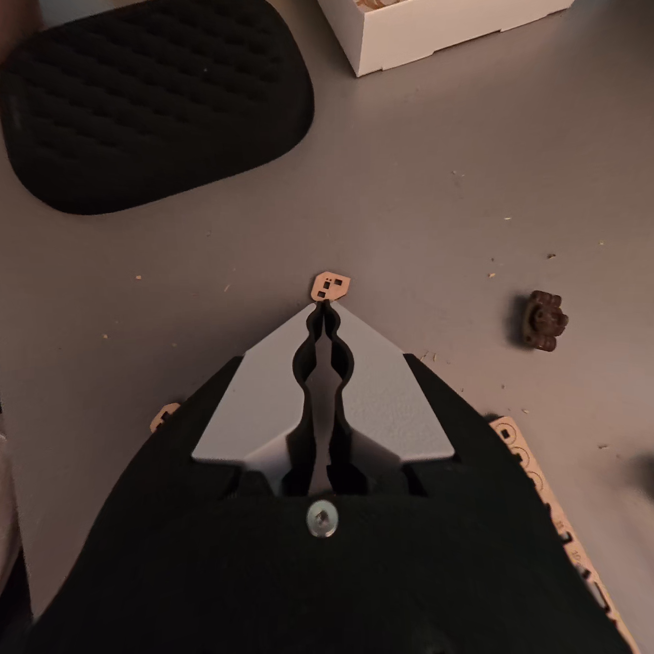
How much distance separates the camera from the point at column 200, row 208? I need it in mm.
168

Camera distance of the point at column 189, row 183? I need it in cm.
16.7

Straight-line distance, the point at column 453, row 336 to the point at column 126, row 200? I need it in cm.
20.6

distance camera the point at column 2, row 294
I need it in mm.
157

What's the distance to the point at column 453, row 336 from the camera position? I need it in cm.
15.4

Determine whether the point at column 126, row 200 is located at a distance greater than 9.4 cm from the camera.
yes

